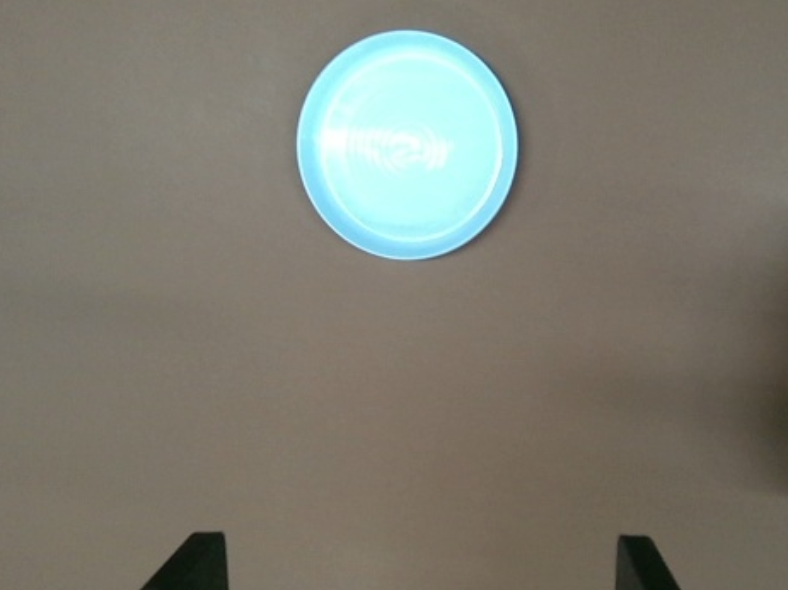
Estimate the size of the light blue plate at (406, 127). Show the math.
Actual size ~ 18.4 cm
Edges: (407, 31), (407, 258)
Apparent size = 258 - 31 = 227 px
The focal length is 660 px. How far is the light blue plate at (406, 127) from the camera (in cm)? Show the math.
Depth = focal length * actual size / apparent size = 660 * 18.4 / 227 = 53.5 cm
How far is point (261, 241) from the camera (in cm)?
59.3
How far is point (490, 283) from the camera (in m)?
0.581
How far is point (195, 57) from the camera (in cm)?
56.8
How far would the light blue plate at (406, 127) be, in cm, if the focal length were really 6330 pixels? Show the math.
Depth = focal length * actual size / apparent size = 6330 * 18.4 / 227 = 513.1 cm
